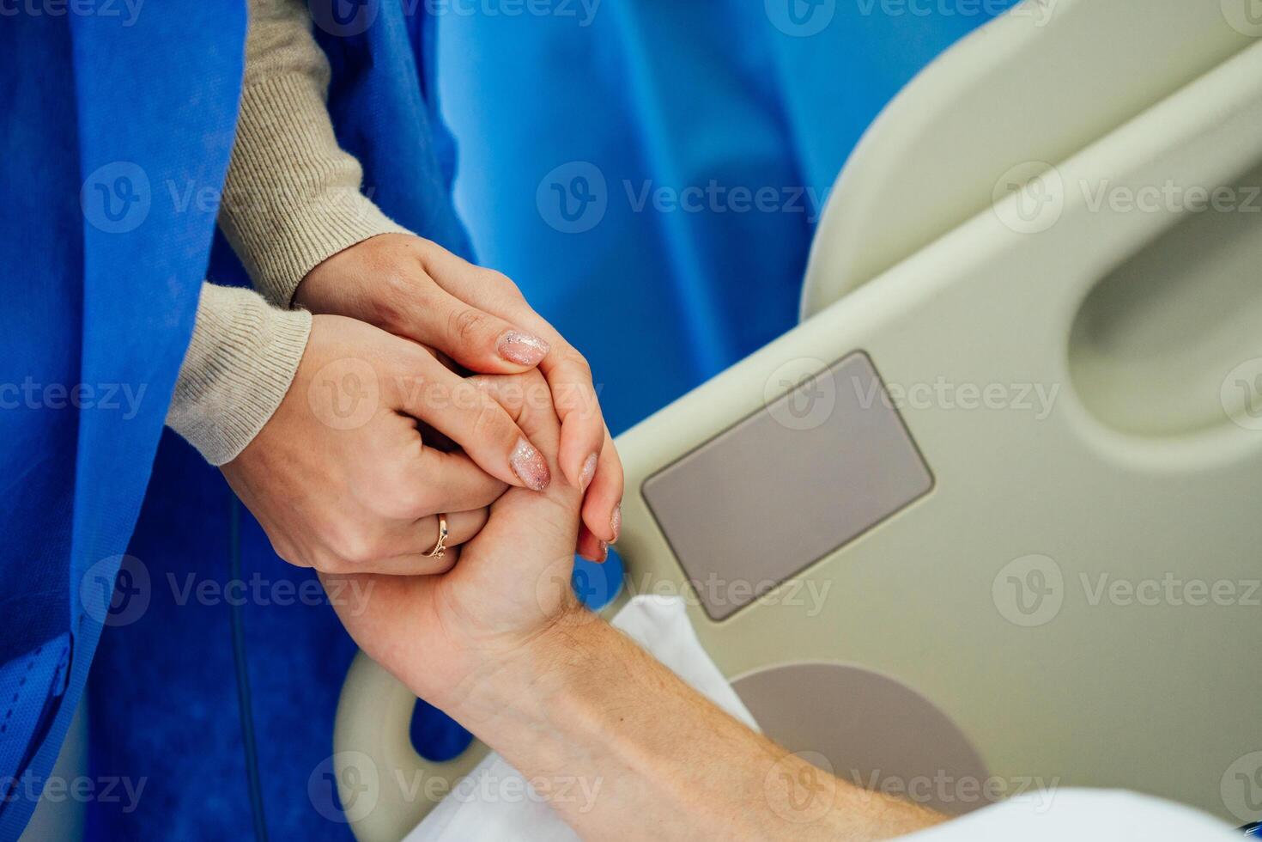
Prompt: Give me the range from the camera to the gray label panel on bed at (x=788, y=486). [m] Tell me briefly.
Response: Depth: 0.626 meters.

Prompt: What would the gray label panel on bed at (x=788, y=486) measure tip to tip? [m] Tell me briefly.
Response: Maybe 0.125 meters.

